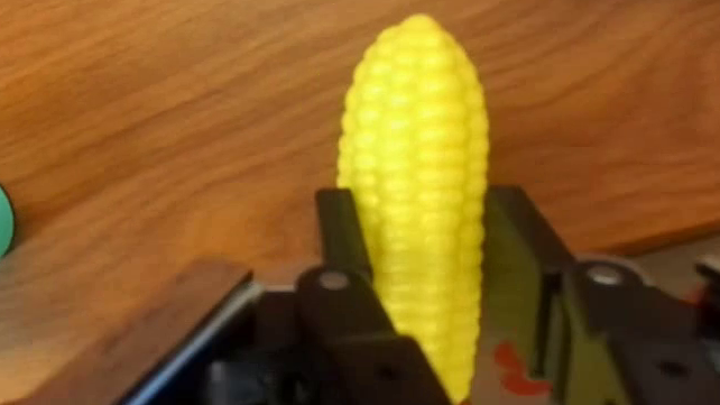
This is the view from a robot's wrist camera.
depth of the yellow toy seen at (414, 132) 16.7 cm.
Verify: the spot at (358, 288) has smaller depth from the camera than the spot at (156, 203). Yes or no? Yes.
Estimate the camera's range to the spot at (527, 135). 25.2 cm.
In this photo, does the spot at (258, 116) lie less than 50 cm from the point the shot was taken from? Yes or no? Yes.
